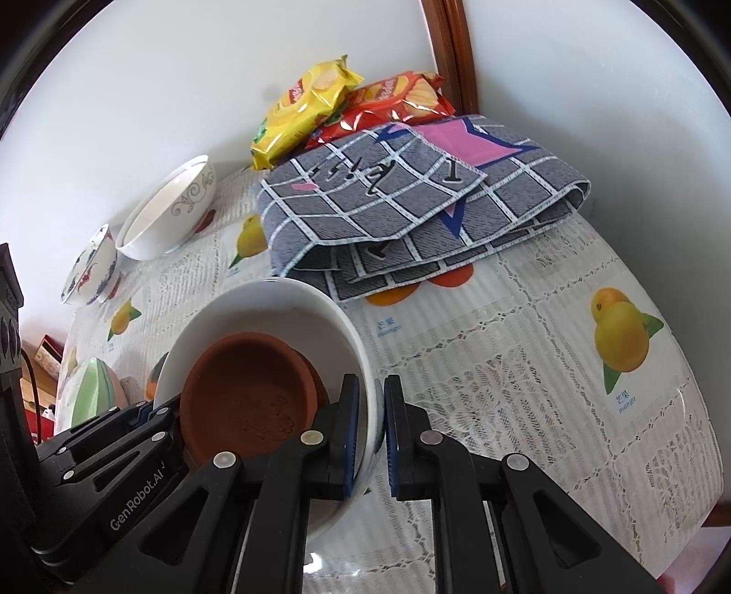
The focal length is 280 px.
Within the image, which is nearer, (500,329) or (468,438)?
(468,438)

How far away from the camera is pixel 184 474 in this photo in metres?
0.090

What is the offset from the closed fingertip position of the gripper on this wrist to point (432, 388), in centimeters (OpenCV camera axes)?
(3.5, 0.9, 2.7)

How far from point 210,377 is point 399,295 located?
13.0cm

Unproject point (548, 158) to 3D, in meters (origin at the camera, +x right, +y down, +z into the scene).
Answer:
(0.145, -0.124, 0.170)

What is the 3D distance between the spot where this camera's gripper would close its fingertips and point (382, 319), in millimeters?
66

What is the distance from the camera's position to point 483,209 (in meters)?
0.187

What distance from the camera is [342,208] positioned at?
208mm

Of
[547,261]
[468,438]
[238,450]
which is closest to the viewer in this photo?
[238,450]

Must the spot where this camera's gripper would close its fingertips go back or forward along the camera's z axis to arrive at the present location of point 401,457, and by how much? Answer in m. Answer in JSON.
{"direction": "back", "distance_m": 0.059}

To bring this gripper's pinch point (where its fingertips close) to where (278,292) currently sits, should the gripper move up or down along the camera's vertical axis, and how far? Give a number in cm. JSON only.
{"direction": "up", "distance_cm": 4.5}

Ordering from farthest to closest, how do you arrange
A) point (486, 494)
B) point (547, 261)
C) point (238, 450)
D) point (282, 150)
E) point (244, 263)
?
point (282, 150) > point (244, 263) > point (547, 261) > point (238, 450) > point (486, 494)

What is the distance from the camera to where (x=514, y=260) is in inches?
7.24

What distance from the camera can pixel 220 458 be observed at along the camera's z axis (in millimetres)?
64

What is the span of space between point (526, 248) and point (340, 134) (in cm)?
26.2

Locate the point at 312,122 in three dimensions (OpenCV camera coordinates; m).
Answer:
(-0.069, -0.226, 0.278)

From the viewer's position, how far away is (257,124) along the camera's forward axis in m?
0.369

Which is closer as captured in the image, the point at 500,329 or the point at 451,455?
the point at 451,455

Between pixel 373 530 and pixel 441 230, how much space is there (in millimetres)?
197

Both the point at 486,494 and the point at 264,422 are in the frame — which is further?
the point at 264,422

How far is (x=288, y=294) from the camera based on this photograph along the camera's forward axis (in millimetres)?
119

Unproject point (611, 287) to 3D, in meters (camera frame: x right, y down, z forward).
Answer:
(0.178, -0.017, 0.150)

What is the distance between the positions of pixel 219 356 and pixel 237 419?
0.032 meters

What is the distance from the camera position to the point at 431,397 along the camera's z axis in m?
0.154

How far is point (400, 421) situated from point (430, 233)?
144 millimetres

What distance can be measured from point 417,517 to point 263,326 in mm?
129

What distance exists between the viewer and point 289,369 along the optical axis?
0.367 feet
